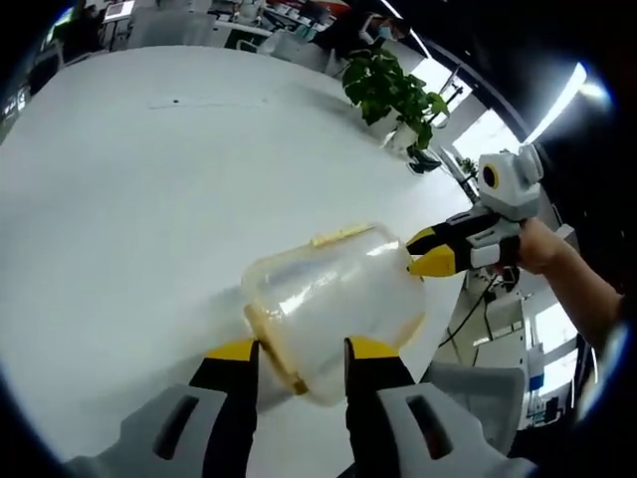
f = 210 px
- As seen in the photo, which lies farther from the camera: the spot at x=469, y=206 or the spot at x=428, y=281? Tell me briefly.
- Looks like the spot at x=469, y=206.
- how far the spot at x=469, y=206 from the spot at x=431, y=325
Report lengths in mm. Tell me briefly.
- Close to 1227mm.
- Which one is more distant from the lens: the spot at x=218, y=160 or the spot at x=352, y=143? Tell me briefly.
- The spot at x=352, y=143, I'd say.
